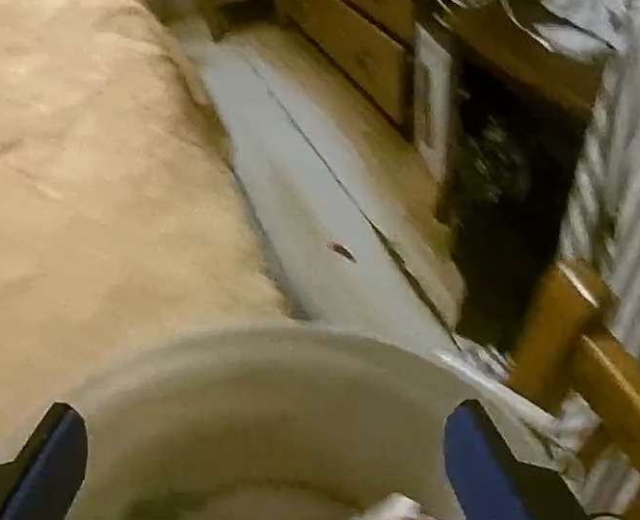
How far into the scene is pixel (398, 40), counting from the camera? About 46.6 inches
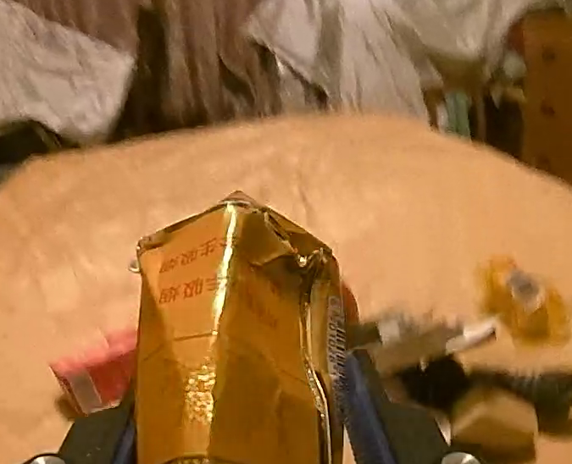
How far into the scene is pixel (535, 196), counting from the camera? About 28.5 inches
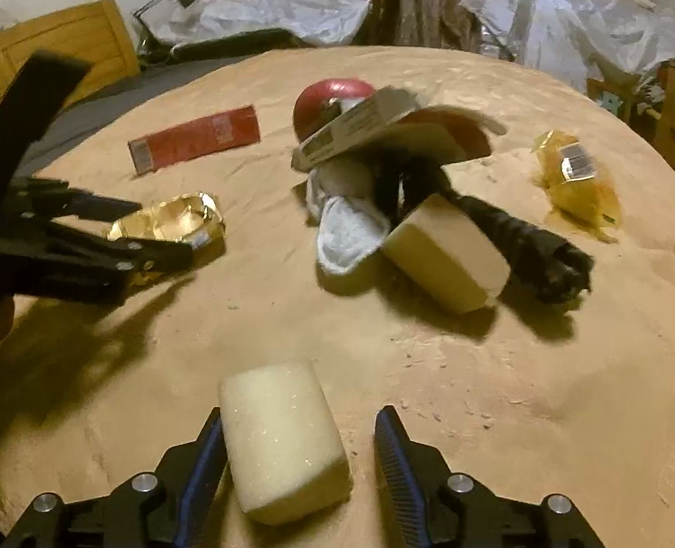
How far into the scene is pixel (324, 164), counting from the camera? About 7.8 inches
